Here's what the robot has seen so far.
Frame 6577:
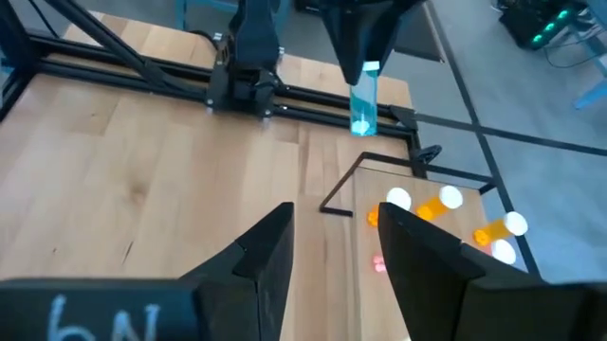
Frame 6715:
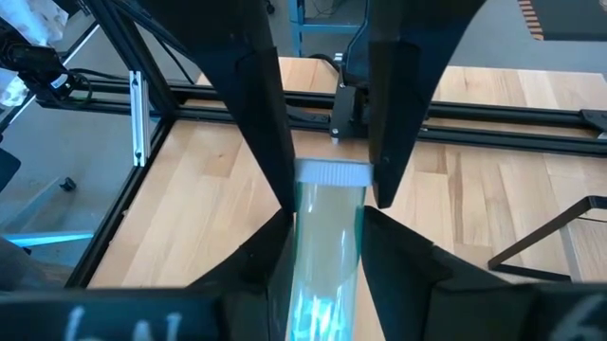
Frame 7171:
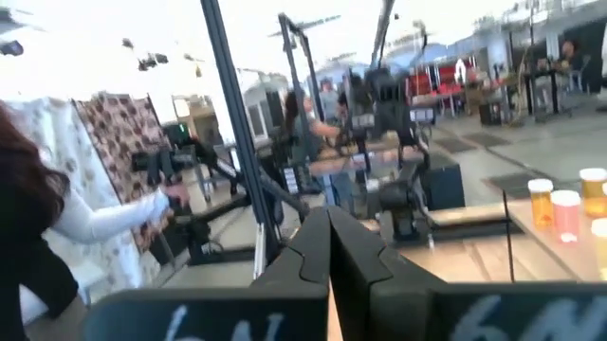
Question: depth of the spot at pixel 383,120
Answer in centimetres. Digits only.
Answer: 65.0

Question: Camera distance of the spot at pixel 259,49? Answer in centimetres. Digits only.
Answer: 395.4

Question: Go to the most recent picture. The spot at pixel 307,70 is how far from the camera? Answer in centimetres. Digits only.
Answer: 286.5

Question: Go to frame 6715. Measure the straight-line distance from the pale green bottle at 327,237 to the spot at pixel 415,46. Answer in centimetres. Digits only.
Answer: 5.7

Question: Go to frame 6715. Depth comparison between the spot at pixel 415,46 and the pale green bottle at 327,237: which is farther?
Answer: pale green bottle at 327,237

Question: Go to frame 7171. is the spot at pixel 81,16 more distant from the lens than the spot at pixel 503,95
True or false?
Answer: False

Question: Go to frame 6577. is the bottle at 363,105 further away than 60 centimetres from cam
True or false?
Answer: False

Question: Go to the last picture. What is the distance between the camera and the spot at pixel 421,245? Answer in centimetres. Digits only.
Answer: 74.8

